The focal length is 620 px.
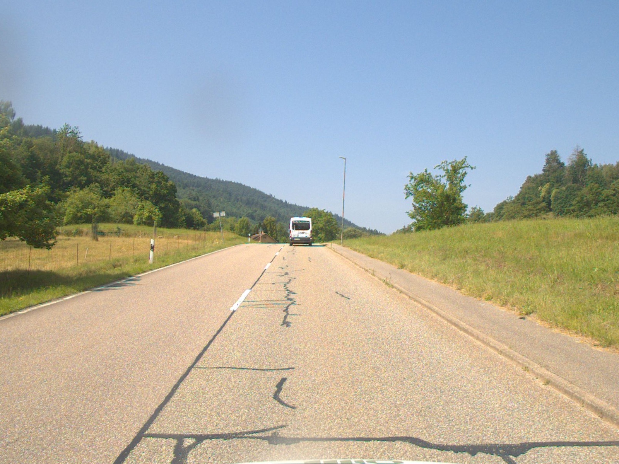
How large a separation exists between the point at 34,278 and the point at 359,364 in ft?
46.5

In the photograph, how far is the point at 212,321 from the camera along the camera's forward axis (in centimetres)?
1064

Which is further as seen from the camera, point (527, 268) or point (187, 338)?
point (527, 268)

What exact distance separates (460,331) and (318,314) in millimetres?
2986

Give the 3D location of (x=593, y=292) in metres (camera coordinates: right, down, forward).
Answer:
(4.63, 0.94, 10.12)

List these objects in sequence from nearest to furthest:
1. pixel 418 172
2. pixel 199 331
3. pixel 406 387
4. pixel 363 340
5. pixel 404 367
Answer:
pixel 406 387 → pixel 404 367 → pixel 363 340 → pixel 199 331 → pixel 418 172

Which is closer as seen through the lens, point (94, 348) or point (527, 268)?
point (94, 348)

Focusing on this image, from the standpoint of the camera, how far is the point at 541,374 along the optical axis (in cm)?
650

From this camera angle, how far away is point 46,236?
17972 millimetres

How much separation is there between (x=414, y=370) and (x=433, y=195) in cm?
4936

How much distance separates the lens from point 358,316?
449 inches

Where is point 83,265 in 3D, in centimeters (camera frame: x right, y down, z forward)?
(-850, 118, 2365)

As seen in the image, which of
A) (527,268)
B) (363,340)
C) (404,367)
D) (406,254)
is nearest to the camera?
(404,367)

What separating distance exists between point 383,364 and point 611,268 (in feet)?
19.1

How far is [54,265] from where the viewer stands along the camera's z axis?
23.4 meters

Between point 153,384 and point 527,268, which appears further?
point 527,268

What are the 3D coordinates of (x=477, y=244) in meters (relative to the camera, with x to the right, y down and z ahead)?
(5.39, 0.39, 19.87)

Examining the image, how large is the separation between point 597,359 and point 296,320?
5144 millimetres

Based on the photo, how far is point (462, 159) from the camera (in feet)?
175

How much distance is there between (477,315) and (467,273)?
5800 mm

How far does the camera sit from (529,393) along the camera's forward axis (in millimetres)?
5986

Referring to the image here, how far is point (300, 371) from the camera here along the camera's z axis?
22.9 ft

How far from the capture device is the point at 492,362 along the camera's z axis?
23.9 feet
